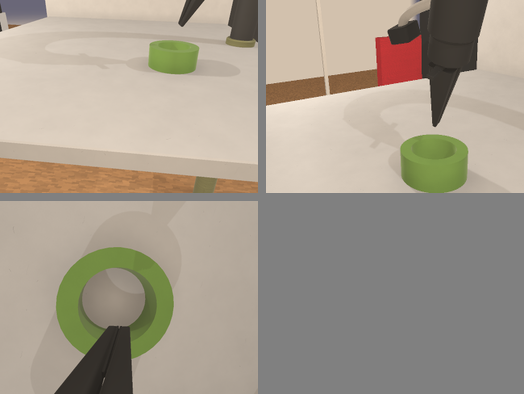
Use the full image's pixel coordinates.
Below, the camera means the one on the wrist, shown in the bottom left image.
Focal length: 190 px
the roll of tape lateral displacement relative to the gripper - right by 2.2 centimetres
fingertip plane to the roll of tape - 6.6 centimetres
